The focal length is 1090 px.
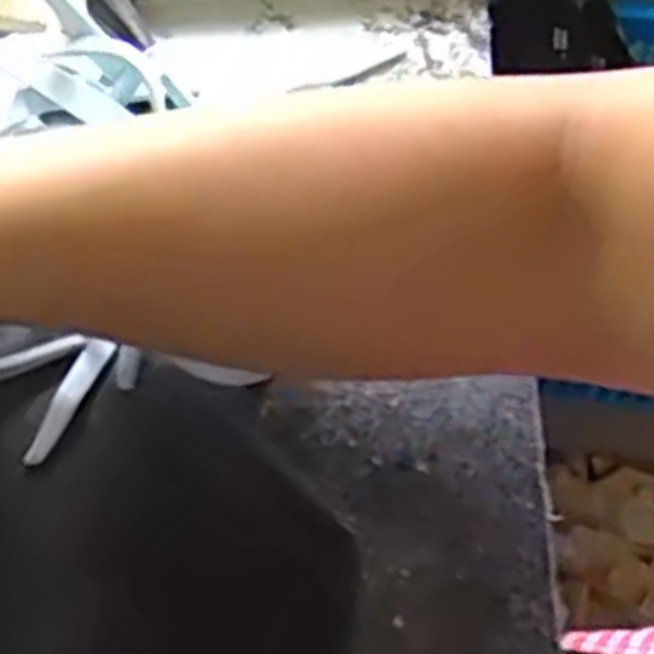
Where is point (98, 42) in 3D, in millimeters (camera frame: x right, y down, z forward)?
(-87, -107, 398)

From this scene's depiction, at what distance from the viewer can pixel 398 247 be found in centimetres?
30.6

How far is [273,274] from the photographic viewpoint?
0.32 metres

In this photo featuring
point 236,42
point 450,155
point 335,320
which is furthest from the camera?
point 236,42

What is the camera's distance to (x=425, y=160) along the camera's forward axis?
11.52 inches

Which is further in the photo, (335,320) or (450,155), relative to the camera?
(335,320)

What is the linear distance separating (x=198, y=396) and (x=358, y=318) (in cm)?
7.8

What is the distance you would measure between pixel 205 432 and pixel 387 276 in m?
0.09

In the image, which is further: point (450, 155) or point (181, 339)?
point (181, 339)

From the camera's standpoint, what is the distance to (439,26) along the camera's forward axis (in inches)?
20.46

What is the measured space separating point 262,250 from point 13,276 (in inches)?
2.89

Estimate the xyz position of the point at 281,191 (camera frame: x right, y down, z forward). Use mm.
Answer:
(-13, -38, 302)

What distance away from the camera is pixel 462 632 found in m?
0.35

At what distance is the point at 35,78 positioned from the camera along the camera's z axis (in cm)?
39.7

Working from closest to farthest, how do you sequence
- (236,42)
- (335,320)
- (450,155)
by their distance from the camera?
(450,155), (335,320), (236,42)

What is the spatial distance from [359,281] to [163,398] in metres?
0.09

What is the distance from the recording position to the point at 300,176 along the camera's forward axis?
0.980 feet

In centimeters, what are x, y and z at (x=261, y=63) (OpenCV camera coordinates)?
(-3.0, -12.2, 49.2)

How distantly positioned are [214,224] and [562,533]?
886mm

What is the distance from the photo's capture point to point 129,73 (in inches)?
15.41

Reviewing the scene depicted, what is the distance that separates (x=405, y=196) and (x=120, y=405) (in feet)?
0.43

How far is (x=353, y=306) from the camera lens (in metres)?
0.32
